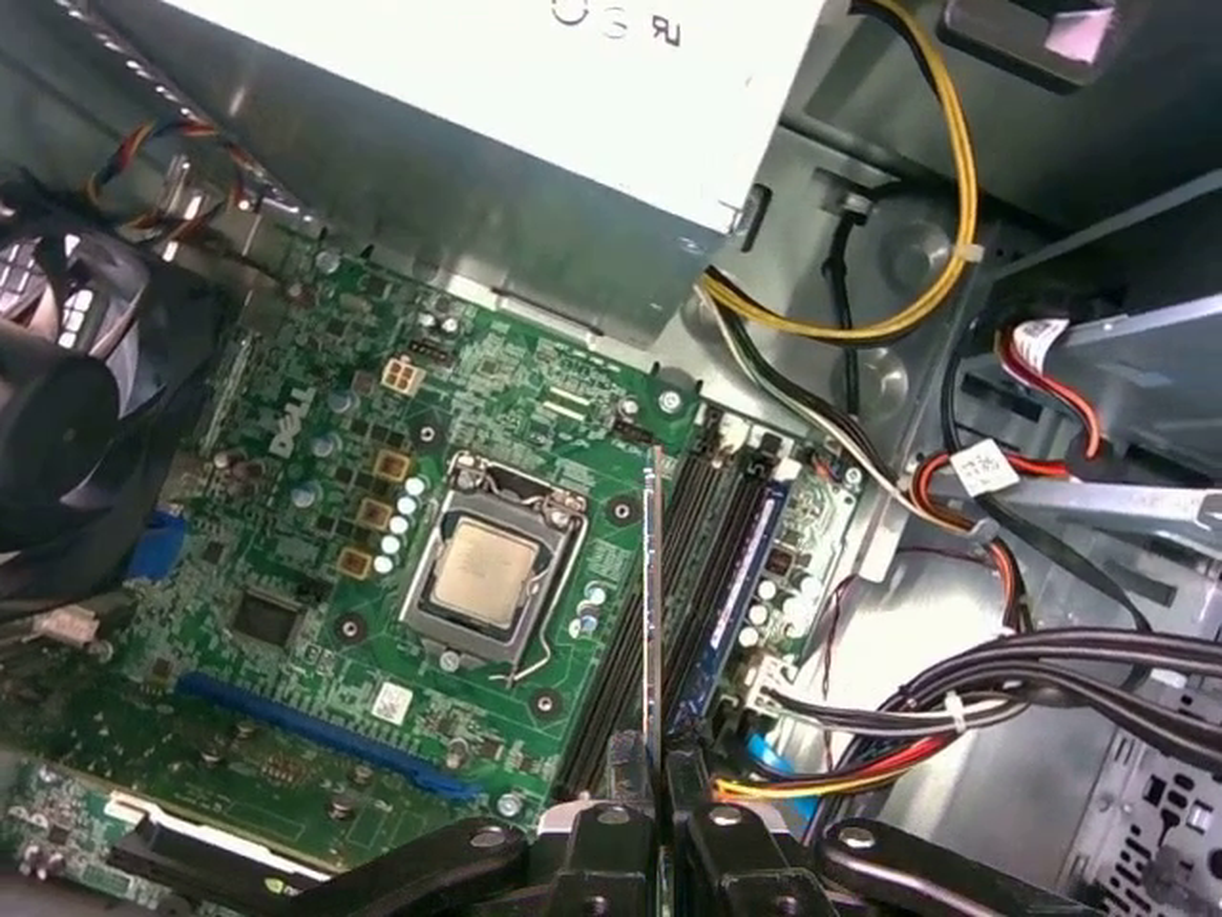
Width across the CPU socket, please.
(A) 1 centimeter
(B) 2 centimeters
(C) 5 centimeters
C
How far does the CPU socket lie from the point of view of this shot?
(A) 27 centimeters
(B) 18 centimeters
A
